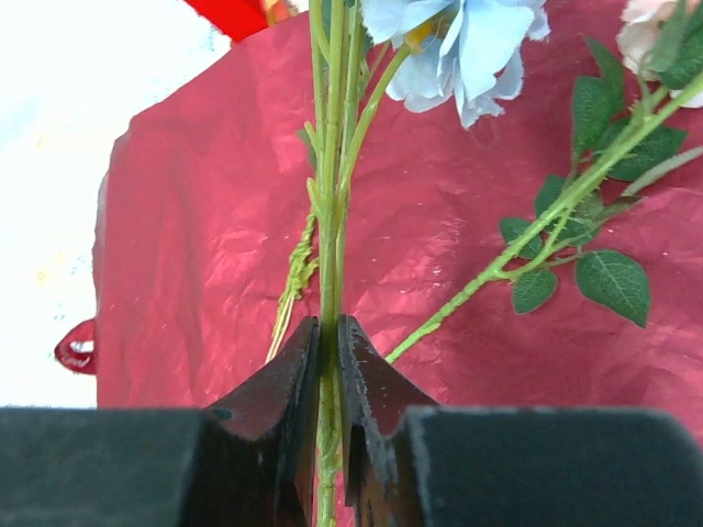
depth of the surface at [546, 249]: 0.245 metres.
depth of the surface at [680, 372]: 0.216 metres.
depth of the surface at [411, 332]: 0.285 metres.
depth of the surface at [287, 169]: 0.364 metres.
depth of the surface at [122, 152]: 0.445 metres.
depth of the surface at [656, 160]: 0.231 metres.
